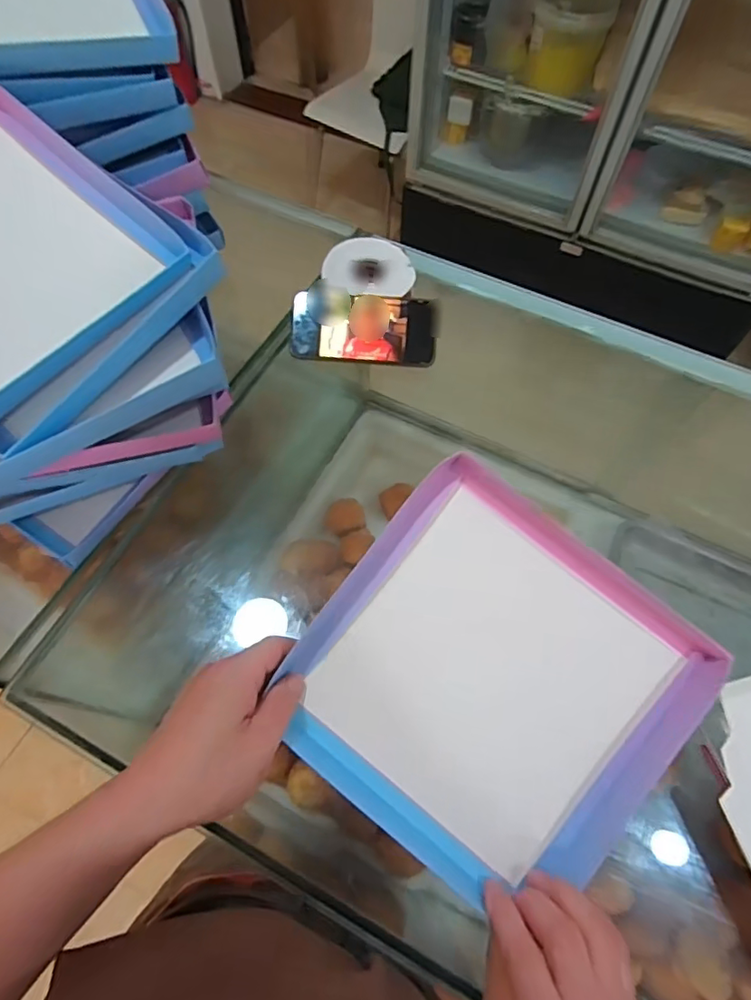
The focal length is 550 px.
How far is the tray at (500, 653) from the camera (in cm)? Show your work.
Endpoints: (339, 585), (639, 808)
Real size ≈ 26.1 cm
Size in the image = √((639 - 339)² + (808 - 585)²) = 374 px
Depth = focal length × real size / size in the image = 550 × 26.1 / 374 = 38.4 cm
